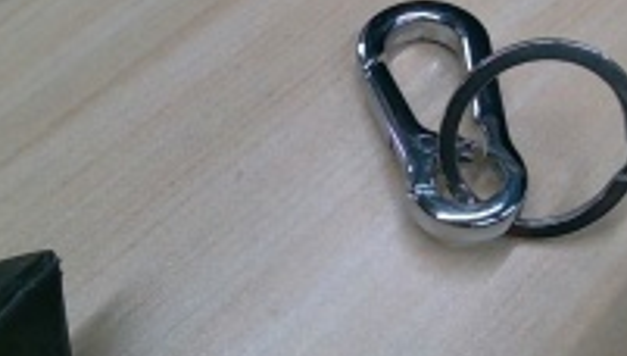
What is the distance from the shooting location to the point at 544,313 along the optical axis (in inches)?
3.98

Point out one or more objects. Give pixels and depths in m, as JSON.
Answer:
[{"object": "clip", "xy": [441, 123], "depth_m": 0.110}]

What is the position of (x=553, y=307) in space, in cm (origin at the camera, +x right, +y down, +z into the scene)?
(3.7, 2.0, 10.2)

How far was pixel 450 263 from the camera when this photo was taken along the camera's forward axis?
10.6 centimetres

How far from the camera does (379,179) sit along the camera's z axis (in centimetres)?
11.4

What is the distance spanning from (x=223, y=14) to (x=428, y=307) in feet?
0.226

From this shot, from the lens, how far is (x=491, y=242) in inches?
4.23

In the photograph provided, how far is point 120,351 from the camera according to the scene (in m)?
0.100

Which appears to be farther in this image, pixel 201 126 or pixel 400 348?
pixel 201 126

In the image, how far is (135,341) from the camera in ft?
0.329

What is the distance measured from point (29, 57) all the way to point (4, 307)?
0.233 feet

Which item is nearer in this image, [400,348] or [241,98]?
[400,348]

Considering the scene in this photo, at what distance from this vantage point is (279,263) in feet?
0.349

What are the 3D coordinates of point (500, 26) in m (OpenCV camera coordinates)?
(0.036, -0.028, 0.130)

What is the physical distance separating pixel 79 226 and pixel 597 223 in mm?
84

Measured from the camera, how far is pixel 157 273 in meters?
0.106

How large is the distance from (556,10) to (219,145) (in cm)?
7.0
